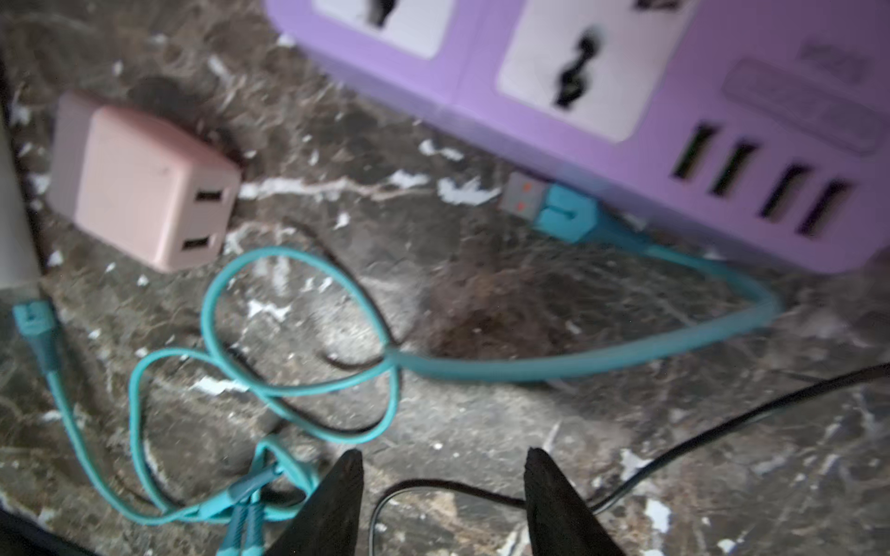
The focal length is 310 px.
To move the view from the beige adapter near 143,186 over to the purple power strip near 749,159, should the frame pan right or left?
Right.
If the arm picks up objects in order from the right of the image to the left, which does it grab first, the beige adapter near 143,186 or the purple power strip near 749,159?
The purple power strip.
